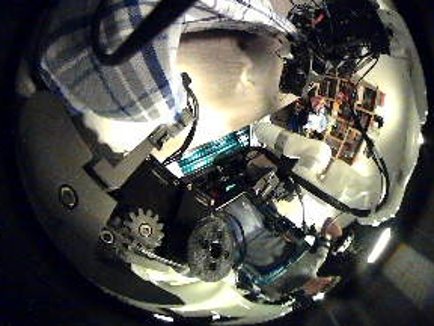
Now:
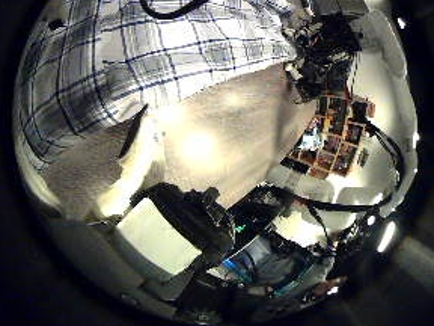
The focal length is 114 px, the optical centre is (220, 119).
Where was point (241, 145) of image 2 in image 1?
[215, 74]
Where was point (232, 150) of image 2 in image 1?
[205, 75]
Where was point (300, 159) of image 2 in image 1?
hidden
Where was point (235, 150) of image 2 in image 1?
[208, 76]
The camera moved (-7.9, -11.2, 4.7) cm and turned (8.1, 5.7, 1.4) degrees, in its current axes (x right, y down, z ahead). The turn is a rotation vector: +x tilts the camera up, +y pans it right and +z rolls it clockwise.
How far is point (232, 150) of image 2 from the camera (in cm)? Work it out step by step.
Match in image 1: (205, 75)
Lens distortion: small
Without the rotation = (205, 75) rotated by (-8.1, -5.7, -1.4) degrees = (193, 93)
Shift in y = 93 - 150 = -57 px
Pixels from centre = 93 - 119 = -26 px
Depth = (focal length * move down - pixels from centre * move ahead) / shift = (114 * (-11.2) - (-26) * 4.7) / (-57) = (-1276.8 - (-122.2)) / (-57) = -1154.6 / (-57) = 20.3 cm
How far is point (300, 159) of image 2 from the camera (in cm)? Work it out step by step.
Match in image 1: hidden, so can't triangulate
Depth: about 208.8 cm
